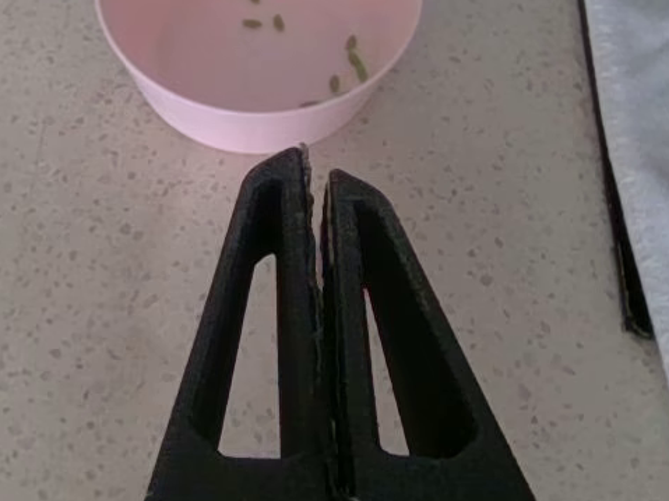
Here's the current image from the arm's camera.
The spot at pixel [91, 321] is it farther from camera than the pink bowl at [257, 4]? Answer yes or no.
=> no
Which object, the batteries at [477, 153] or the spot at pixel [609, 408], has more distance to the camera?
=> I'd need a view that shows the batteries, and this one doesn't.
